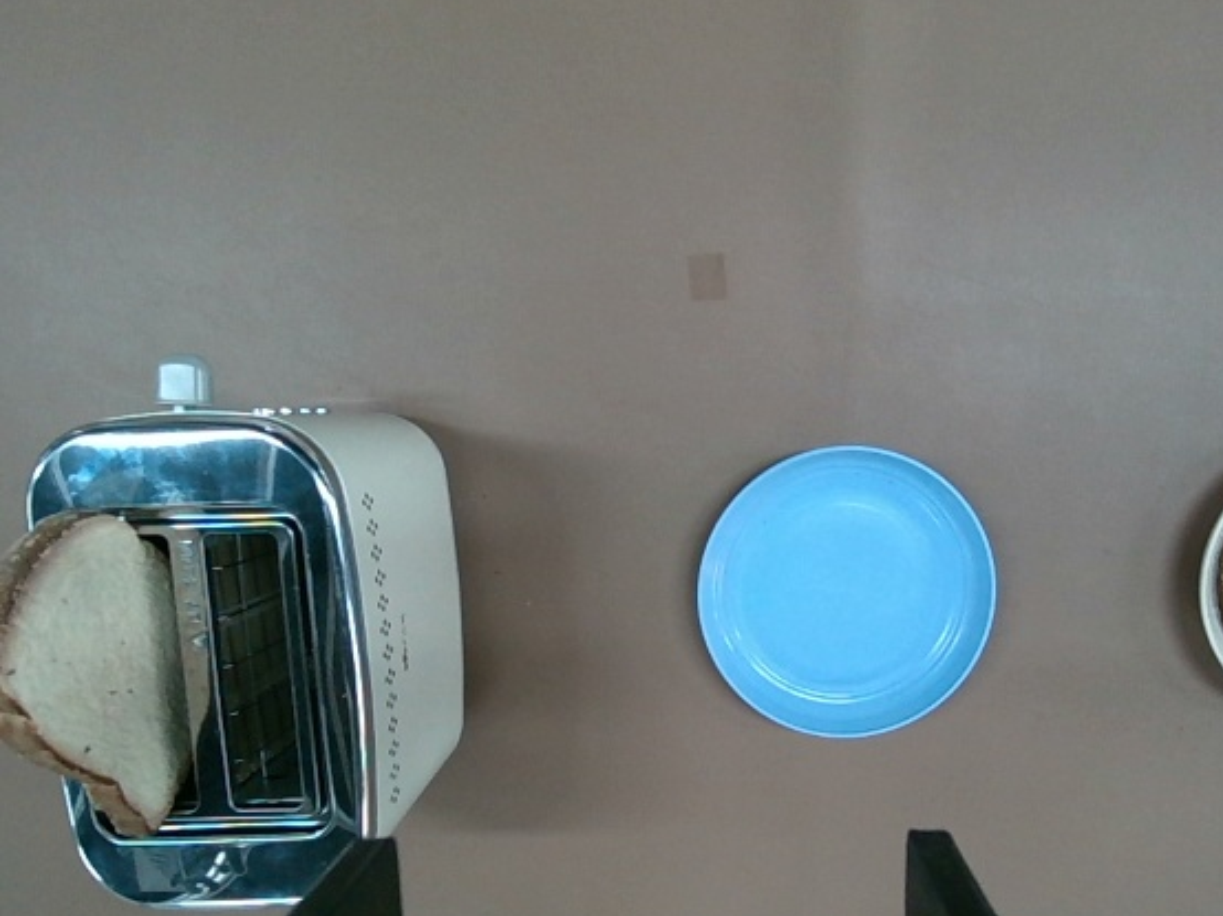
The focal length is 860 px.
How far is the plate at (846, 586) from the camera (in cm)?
57.5
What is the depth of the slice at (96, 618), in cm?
39.6
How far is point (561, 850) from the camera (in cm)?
61.7
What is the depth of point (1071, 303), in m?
0.563
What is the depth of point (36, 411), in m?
0.567
